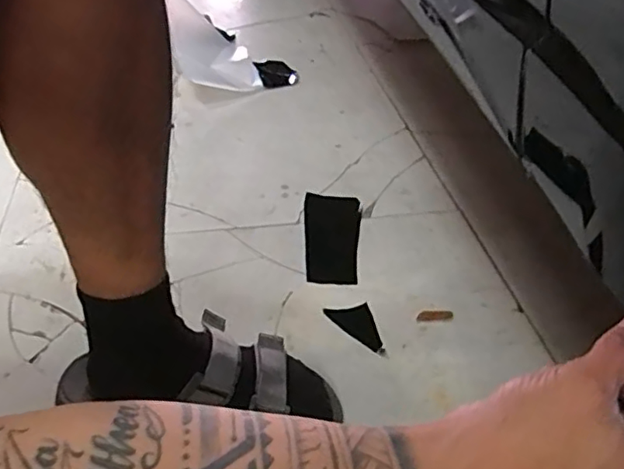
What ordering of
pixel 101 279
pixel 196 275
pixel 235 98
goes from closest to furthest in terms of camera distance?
pixel 101 279, pixel 196 275, pixel 235 98

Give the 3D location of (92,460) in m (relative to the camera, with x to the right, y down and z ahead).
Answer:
(-0.085, 0.087, 0.227)

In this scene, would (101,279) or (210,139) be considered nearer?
(101,279)

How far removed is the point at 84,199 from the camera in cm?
36.9

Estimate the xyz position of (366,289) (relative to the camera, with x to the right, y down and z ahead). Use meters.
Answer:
(0.064, 0.064, 0.680)

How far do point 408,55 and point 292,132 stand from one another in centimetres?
36.9

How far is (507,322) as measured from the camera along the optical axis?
25.50 inches

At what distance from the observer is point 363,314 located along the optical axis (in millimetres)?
649

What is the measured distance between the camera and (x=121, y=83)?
0.333 meters

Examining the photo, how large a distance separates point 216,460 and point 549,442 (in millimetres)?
143

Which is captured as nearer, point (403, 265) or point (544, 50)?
point (544, 50)

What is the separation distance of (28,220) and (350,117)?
1.770 feet

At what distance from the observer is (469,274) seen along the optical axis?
713mm

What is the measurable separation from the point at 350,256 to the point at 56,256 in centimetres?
35.4

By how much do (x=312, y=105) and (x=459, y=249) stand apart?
43.9 centimetres

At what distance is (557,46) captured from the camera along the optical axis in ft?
1.046

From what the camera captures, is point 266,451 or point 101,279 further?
point 101,279

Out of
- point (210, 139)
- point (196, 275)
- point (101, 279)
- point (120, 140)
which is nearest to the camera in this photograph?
point (120, 140)

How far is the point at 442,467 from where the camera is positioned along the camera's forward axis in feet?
0.850

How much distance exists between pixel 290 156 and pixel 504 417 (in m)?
0.677

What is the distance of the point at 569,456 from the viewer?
25.2cm

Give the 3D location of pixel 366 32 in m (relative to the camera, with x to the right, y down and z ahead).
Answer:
(0.121, -0.445, 1.288)

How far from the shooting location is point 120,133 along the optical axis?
1.158ft
